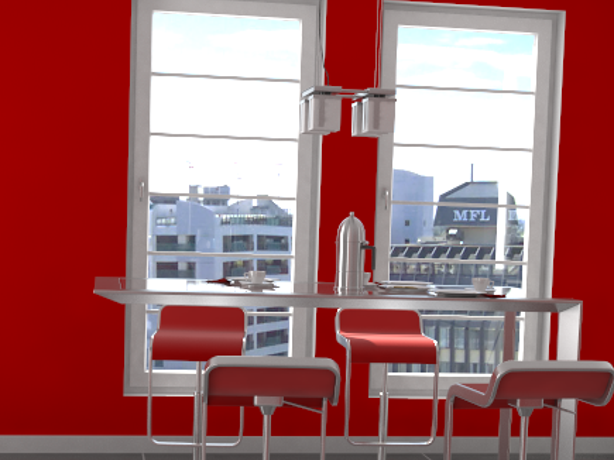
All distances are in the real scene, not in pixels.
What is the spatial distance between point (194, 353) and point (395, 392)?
6.33 ft

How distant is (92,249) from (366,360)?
5.89ft

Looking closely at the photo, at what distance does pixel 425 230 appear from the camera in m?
6.83

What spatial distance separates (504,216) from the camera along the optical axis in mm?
6899

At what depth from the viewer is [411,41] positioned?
22.3 ft

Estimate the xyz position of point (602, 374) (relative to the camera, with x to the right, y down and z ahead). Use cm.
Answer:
(91, 44, 382)

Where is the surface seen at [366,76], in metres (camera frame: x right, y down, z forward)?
(0.31, -0.80, 6.64)

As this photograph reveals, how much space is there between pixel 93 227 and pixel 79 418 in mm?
987

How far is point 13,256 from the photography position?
6362 mm

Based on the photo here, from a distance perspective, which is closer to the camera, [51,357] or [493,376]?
[493,376]

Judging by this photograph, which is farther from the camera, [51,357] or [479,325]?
[479,325]

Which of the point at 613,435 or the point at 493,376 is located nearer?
the point at 493,376

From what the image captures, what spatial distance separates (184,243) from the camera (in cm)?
662

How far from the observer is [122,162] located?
21.1 ft

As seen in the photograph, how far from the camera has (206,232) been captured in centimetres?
664

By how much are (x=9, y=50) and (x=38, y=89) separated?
239 millimetres

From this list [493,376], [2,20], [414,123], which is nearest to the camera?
[493,376]

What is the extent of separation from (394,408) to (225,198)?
1.45 meters

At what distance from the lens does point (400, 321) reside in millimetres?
5727

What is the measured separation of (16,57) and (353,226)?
252 centimetres

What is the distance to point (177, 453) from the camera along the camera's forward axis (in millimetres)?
6489

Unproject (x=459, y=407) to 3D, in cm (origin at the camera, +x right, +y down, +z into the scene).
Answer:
(51, 59, 412)

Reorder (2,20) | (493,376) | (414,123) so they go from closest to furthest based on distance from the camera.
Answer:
(493,376), (2,20), (414,123)
